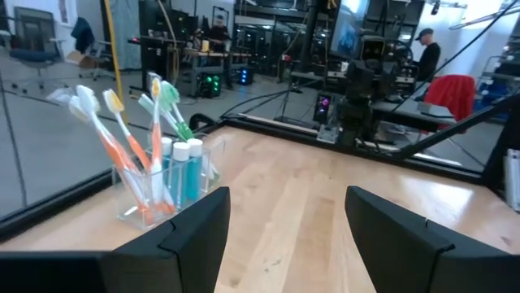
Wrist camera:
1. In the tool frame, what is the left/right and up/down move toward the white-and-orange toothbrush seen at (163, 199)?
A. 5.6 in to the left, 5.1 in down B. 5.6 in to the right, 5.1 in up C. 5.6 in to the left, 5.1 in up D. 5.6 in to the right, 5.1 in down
A
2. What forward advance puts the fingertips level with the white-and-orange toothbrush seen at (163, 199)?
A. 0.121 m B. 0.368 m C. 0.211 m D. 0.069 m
C
